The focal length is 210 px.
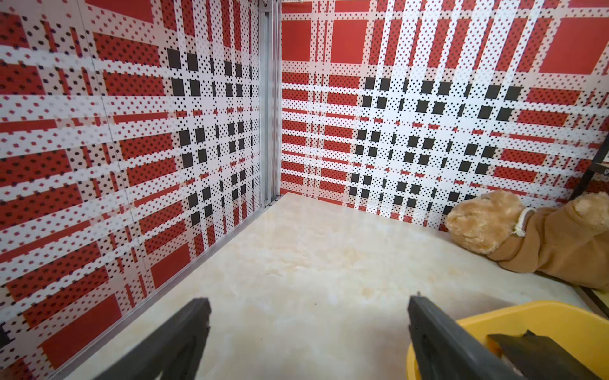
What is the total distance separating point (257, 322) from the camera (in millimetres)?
257

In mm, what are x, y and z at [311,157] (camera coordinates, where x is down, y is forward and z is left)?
(-74, 552, -12)

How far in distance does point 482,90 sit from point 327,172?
340 mm

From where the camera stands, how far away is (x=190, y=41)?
1.007 ft

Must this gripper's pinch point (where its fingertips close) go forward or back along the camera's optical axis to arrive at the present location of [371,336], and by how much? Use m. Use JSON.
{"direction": "forward", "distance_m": 0.155}

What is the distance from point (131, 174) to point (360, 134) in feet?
1.384

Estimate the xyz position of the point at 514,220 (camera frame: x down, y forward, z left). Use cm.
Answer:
(5.0, 34.8, -33.9)

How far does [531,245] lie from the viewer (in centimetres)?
33.1

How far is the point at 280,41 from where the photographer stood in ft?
1.548

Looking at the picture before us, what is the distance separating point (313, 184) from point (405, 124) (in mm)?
257

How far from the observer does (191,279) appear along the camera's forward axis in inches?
11.85

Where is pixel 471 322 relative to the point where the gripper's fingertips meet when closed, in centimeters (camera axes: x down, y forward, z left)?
(7.2, 11.0, -15.9)

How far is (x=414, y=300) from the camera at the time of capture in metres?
0.095

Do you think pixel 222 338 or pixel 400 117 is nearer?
pixel 222 338

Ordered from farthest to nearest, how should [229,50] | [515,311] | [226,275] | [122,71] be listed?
[229,50] > [226,275] > [122,71] > [515,311]

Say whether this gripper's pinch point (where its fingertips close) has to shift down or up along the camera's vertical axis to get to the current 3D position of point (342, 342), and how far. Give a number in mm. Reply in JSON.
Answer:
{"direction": "down", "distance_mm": 114}

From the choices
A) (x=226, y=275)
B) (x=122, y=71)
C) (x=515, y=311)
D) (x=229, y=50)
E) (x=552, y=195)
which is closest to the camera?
(x=515, y=311)

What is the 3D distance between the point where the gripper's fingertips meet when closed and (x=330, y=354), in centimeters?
18.0

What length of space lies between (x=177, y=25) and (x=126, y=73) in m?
0.097

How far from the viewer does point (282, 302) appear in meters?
0.283

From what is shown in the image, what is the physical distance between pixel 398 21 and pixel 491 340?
18.39 inches

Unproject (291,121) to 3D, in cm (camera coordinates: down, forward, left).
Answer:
(-15.5, 53.5, 3.9)

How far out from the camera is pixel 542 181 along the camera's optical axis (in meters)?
0.413

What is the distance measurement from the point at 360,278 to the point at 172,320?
11.69 inches

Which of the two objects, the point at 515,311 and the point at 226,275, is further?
the point at 226,275

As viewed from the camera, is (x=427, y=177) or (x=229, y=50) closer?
(x=229, y=50)

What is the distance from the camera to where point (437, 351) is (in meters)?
0.076
